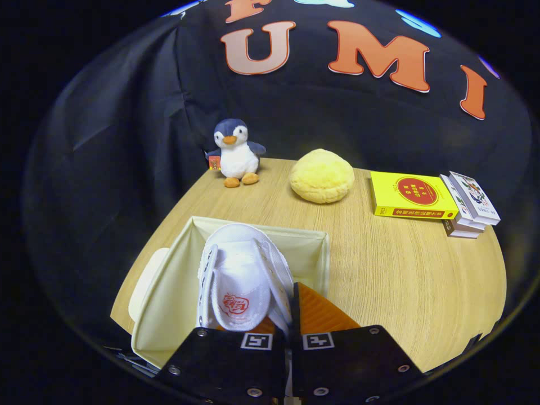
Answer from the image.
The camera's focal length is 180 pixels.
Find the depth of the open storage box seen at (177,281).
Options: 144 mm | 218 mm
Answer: 218 mm
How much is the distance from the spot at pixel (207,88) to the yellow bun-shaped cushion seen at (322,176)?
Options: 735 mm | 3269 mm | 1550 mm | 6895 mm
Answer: 735 mm
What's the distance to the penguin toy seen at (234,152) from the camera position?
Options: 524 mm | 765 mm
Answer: 524 mm
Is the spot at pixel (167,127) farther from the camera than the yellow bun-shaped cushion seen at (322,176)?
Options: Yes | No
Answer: Yes
